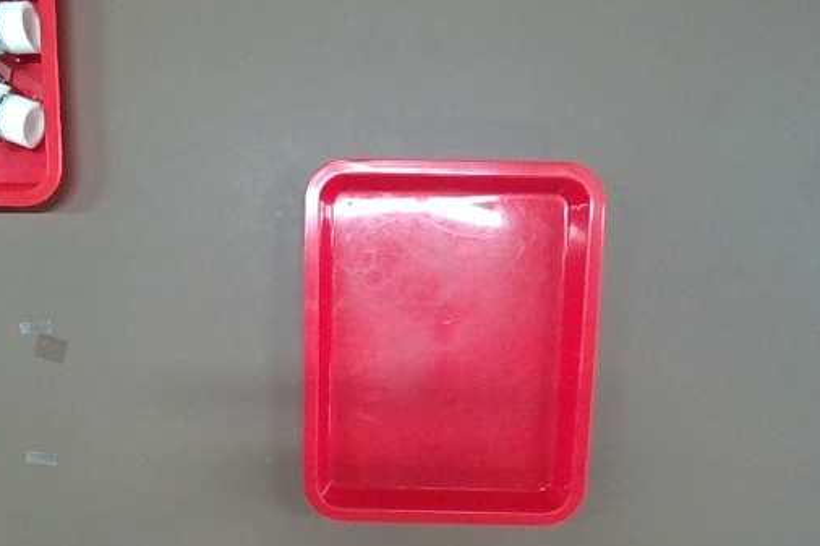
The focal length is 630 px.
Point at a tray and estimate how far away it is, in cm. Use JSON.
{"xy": [452, 269], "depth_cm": 58.4}
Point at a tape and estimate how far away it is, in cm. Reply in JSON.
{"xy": [36, 459], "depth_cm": 62.4}
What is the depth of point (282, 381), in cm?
60.5
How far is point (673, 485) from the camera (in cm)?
60.6
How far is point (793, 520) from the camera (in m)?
0.607
